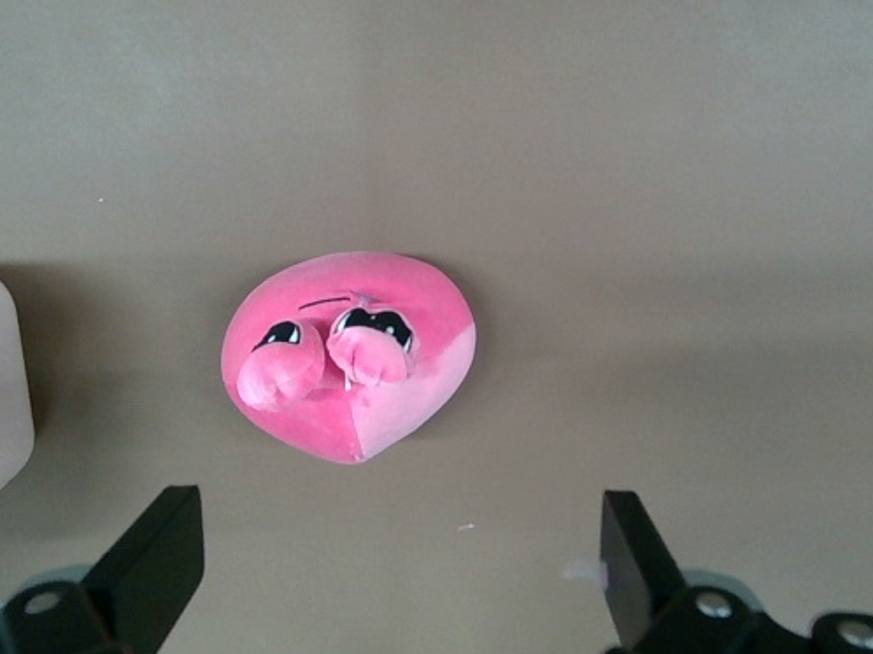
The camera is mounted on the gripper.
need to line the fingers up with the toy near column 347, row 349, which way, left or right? left
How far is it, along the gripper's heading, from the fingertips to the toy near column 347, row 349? 23.3 cm
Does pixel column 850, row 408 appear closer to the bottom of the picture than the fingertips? no
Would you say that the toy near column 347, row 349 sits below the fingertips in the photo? no
